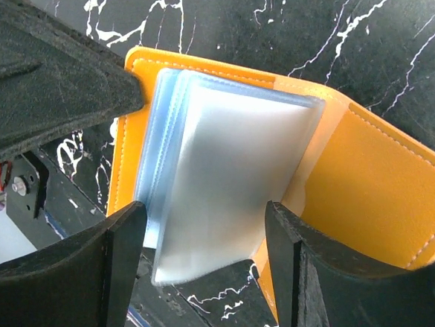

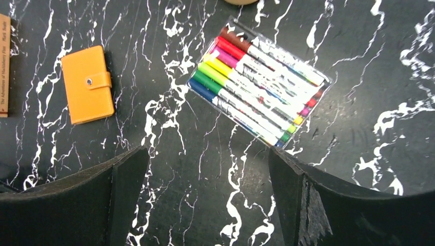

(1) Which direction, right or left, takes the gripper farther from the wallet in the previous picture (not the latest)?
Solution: left
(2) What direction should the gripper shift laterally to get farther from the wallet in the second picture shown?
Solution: right
